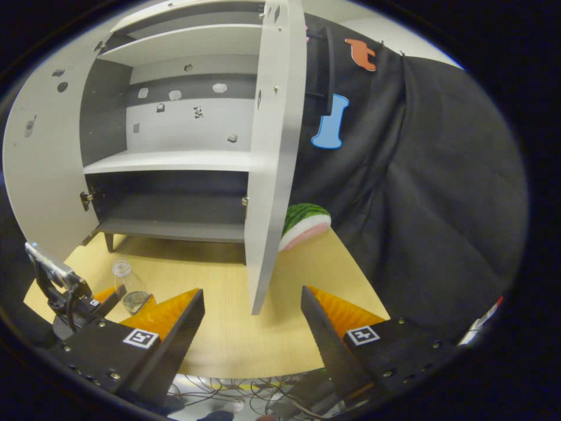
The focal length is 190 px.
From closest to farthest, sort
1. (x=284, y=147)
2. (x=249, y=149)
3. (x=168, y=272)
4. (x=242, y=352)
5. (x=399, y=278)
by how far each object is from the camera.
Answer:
(x=284, y=147) < (x=242, y=352) < (x=168, y=272) < (x=249, y=149) < (x=399, y=278)

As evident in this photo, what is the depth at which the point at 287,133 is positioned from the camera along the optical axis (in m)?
0.139

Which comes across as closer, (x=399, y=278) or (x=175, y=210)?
(x=175, y=210)

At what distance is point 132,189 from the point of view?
0.580 m

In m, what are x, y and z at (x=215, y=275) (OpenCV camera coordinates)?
(-0.190, 0.223, 0.503)

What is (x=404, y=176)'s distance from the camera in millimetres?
709

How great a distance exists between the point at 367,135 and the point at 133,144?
3.066 feet

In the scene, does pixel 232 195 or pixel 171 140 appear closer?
pixel 171 140

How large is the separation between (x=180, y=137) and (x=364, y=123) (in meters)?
0.734

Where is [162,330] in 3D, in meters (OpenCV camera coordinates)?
(-0.062, 0.077, 0.068)

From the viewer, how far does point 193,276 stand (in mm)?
482

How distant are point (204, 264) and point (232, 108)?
59.7cm

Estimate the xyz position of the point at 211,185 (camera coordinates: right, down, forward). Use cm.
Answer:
(-25.5, -11.0, 66.1)

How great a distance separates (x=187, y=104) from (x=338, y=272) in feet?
2.704

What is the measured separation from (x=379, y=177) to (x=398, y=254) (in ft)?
1.459

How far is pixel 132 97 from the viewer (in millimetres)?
385

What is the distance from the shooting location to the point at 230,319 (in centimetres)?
37.8

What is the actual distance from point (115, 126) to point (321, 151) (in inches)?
30.76

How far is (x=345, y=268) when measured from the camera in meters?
0.602

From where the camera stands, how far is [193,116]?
1.657ft

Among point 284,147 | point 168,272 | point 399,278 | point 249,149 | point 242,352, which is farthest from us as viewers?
point 399,278

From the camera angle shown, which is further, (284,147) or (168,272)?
(168,272)

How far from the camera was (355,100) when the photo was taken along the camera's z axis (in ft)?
2.005
